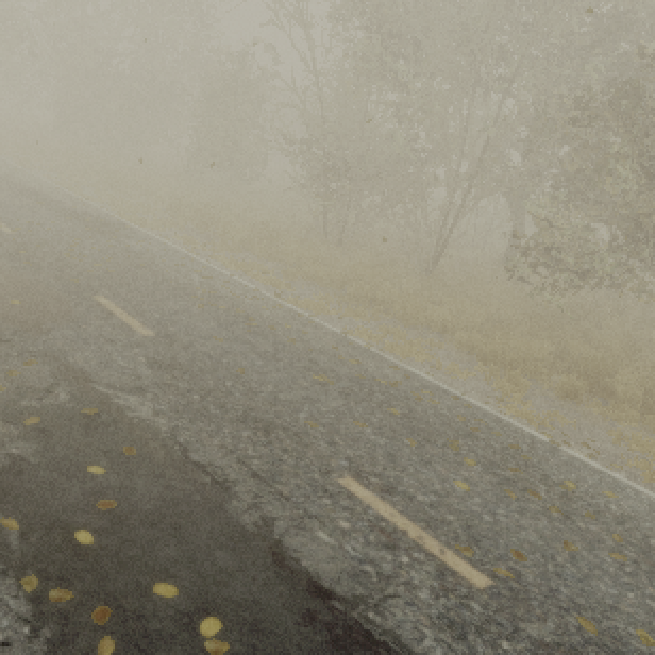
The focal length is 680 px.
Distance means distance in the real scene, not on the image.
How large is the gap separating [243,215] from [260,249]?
13.6 ft

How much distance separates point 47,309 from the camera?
8.48 m

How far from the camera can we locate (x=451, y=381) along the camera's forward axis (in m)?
10.6

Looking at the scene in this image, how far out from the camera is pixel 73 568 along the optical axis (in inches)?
172

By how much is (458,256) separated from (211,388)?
52.6 ft

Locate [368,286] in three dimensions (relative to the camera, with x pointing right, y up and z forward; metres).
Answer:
(0.77, 0.88, 13.81)

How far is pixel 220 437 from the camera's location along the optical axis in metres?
6.43

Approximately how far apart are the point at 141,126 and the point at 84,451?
26.6m

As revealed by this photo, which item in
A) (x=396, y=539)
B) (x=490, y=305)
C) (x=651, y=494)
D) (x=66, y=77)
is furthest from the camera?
(x=66, y=77)

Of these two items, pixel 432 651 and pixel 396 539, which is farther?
pixel 396 539

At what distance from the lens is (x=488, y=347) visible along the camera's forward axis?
39.0 feet

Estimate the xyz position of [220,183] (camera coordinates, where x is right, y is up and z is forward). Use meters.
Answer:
(-4.66, 6.18, 28.30)

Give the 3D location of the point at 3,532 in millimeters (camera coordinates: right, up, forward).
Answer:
(-2203, -1376, 4511)

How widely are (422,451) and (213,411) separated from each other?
219 centimetres

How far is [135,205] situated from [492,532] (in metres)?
15.6

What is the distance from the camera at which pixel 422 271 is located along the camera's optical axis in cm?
1783

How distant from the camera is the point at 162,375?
24.4ft

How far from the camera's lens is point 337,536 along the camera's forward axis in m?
5.42

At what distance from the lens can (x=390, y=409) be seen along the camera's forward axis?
821 cm

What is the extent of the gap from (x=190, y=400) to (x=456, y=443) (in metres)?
2.94

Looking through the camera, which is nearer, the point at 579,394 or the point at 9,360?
the point at 9,360

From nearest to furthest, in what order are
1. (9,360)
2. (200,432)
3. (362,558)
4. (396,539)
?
(362,558)
(396,539)
(200,432)
(9,360)

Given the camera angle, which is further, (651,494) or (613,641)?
(651,494)
